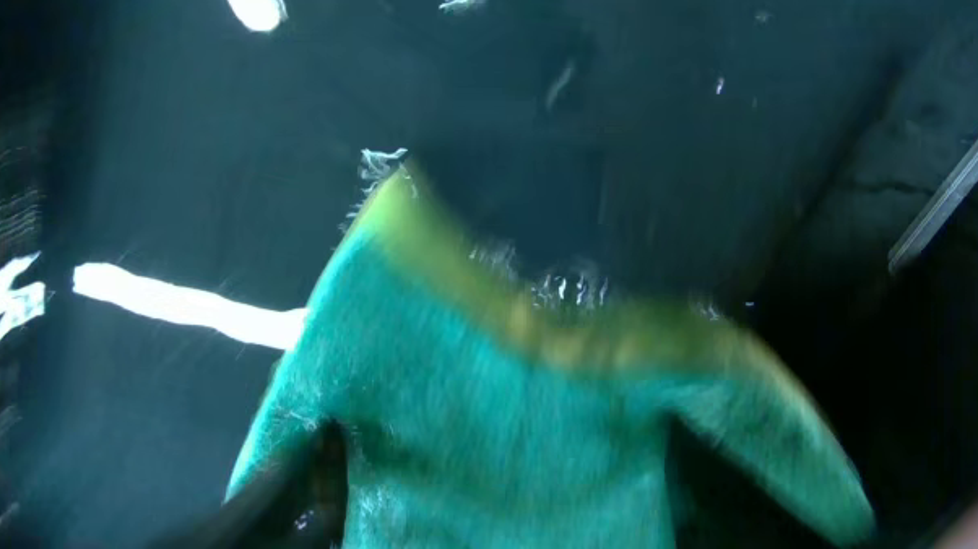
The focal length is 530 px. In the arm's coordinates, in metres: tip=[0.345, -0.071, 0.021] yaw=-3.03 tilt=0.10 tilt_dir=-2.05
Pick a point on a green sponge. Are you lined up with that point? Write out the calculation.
Green sponge: at (522, 419)
Spot straight below the gripper: (501, 440)
Gap right in the picture ~ 0.004 m
Gap up in the picture ~ 0.005 m
Picture right, in the arm's axes = (cos(yaw), sin(yaw)) = (cos(-3.03), sin(-3.03)) = (-0.994, -0.111)
Picture up, in the arm's axes = (-sin(yaw), cos(yaw)) = (0.111, -0.994)
Move = gap right * picture right + gap up * picture up = 0.004 * (-0.994, -0.111) + 0.005 * (0.111, -0.994) = (-0.003, -0.005) m
Goal = tip + move = (0.345, -0.071) + (-0.003, -0.005) = (0.342, -0.076) m
Length of the move = sqrt((-0.003)**2 + (-0.005)**2) = 0.006 m
Lined up (within 0.02 m)? 0.006 < 0.02, so yes
